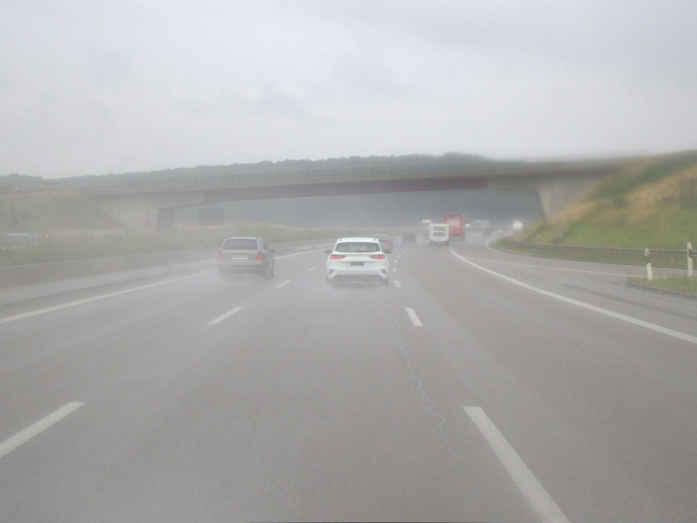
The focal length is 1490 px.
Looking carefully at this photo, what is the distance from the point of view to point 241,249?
47690 millimetres

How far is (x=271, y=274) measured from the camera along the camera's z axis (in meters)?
47.8

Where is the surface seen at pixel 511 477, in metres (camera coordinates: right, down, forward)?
(1.02, 1.34, 9.33)

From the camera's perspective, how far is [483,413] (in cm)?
1287

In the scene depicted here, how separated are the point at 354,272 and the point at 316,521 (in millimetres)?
32996

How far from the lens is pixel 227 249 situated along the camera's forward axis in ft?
156

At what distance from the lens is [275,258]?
157ft

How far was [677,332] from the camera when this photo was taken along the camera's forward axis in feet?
77.4

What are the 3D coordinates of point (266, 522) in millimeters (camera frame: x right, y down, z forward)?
(-433, 1370, 7907)

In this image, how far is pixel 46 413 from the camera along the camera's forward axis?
41.6ft

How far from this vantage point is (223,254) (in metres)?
47.6

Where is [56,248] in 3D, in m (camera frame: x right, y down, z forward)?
(-7.33, -0.32, 37.52)

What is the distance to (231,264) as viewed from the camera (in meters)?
47.7
